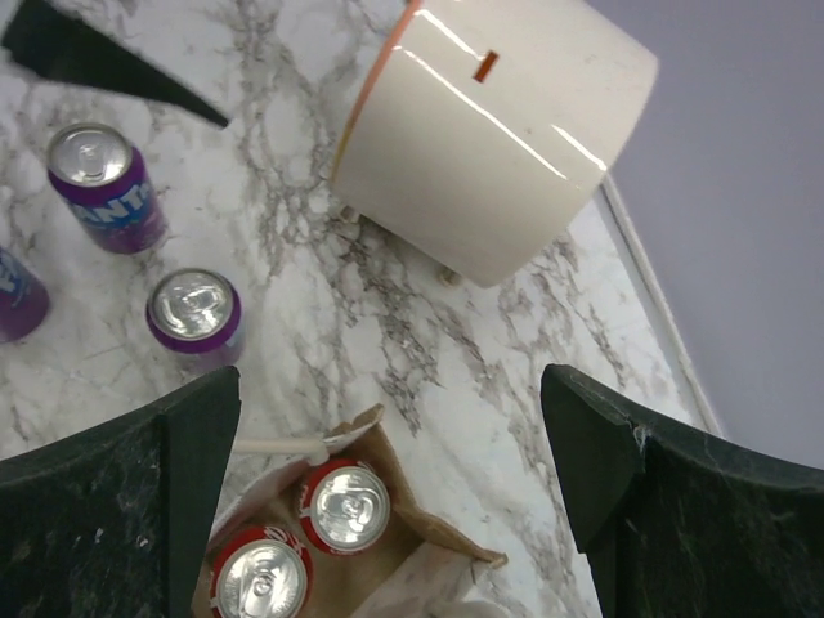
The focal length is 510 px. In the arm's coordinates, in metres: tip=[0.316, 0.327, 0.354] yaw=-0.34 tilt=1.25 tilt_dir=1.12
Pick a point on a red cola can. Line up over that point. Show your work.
Red cola can: pixel (262, 580)
Where the gripper would land: (315, 436)
Offset right in the picture: about -0.022 m
Offset up in the picture: about -0.083 m
Picture right, in the arm's axes = (cos(yaw), sin(yaw)) = (cos(-0.34), sin(-0.34)) = (0.943, -0.333)
Picture up, in the arm's axes = (-sin(yaw), cos(yaw)) = (0.333, 0.943)
Move = offset right * picture right + offset up * picture up = -0.022 * (0.943, -0.333) + (-0.083) * (0.333, 0.943) = (-0.048, -0.071) m
New position = tip + move = (0.316, 0.327) + (-0.048, -0.071) = (0.268, 0.256) m
Distance to move = sqrt((-0.048)^2 + (-0.071)^2) = 0.086 m
Lined up to begin with (within 0.02 m)? 0.086 >= 0.02, so no
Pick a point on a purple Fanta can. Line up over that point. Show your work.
Purple Fanta can: pixel (193, 308)
Where the gripper would land: (315, 436)
Offset right in the picture: about -0.082 m
Offset up in the picture: about 0.090 m
Picture right, in the arm's axes = (cos(yaw), sin(yaw)) = (cos(-0.34), sin(-0.34)) = (0.943, -0.333)
Picture up, in the arm's axes = (-sin(yaw), cos(yaw)) = (0.333, 0.943)
Move = offset right * picture right + offset up * picture up = -0.082 * (0.943, -0.333) + 0.090 * (0.333, 0.943) = (-0.047, 0.112) m
New position = tip + move = (0.316, 0.327) + (-0.047, 0.112) = (0.269, 0.439) m
Distance to move = sqrt((-0.047)^2 + 0.112^2) = 0.121 m
Lined up to begin with (within 0.02 m)? 0.121 >= 0.02, so no
